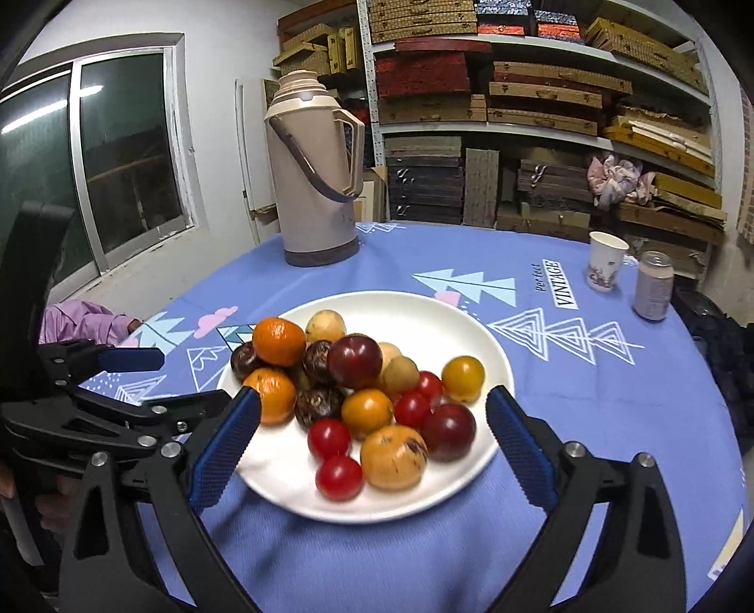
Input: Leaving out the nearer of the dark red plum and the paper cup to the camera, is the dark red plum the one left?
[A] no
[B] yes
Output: A
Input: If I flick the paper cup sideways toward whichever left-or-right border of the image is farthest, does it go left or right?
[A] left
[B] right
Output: A
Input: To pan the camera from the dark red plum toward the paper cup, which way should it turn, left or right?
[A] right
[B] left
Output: A
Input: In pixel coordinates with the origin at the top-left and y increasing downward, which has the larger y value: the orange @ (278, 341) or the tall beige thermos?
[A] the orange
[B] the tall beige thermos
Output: A
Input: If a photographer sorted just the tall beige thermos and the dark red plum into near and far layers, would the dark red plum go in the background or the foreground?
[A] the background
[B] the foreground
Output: B
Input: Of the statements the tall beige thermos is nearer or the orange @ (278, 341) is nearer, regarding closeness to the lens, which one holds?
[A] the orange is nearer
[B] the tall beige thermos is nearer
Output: A
